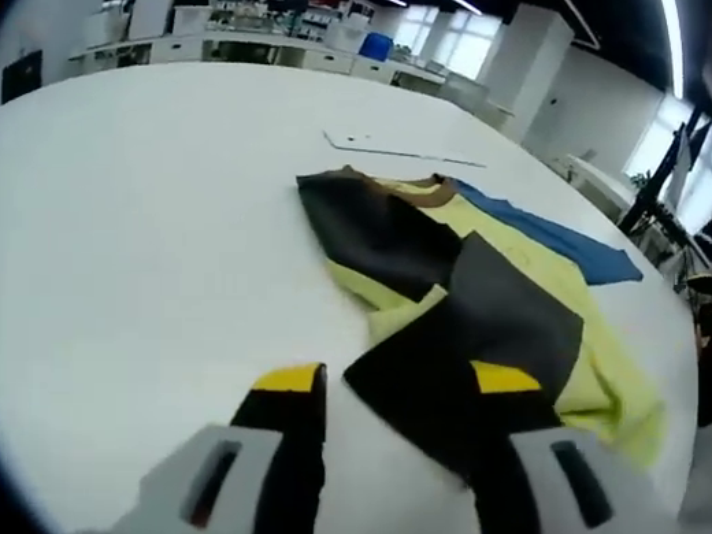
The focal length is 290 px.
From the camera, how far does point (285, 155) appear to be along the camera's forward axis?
0.29m

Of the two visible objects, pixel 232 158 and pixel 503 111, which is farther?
pixel 503 111

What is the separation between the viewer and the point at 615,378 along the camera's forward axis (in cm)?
11.6

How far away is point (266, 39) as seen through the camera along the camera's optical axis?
1.68 meters

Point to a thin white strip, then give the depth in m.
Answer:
(400, 149), 0.388 m

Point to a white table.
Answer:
(119, 238)

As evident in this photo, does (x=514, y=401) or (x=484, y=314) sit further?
(x=484, y=314)

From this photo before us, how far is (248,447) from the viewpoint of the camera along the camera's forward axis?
61 millimetres

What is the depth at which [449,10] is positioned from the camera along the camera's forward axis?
4306 millimetres

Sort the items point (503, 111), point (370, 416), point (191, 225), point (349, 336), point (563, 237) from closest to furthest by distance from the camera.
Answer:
point (370, 416) → point (349, 336) → point (191, 225) → point (563, 237) → point (503, 111)

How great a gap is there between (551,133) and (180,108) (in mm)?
5475

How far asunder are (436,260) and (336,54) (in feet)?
7.52

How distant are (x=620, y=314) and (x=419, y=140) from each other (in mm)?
419

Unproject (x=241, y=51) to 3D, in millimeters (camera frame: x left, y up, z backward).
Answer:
(1268, 2149, -2186)

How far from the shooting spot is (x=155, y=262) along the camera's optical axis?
15.1cm

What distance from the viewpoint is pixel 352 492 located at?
9.7 cm

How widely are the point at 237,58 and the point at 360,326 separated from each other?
3.23 meters

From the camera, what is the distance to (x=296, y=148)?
0.31m

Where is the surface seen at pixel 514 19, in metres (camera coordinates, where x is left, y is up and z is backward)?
(-2.414, 3.983, -2.822)
